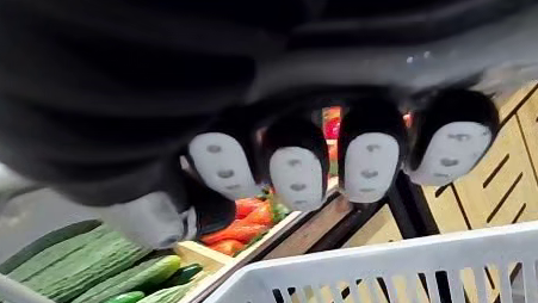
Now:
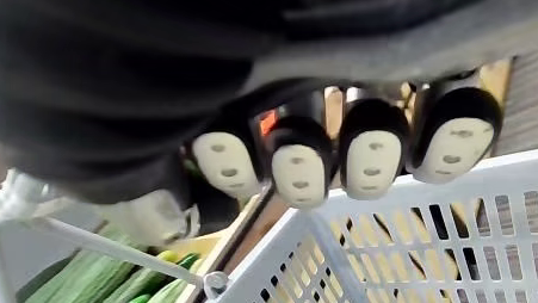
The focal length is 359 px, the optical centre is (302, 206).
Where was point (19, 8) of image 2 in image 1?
on the gripper
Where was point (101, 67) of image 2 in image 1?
on the gripper
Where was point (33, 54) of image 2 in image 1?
on the gripper
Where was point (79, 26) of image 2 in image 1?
on the gripper
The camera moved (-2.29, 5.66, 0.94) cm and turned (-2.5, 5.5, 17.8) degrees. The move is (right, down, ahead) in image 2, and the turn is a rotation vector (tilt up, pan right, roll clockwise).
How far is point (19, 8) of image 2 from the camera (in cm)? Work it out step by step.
Same point in image 1: it moves with the camera, so can't triangulate
Depth by eye ~ 4.4 cm
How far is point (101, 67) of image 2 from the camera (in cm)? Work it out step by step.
Same point in image 1: it moves with the camera, so can't triangulate
Depth by eye ~ 5.2 cm
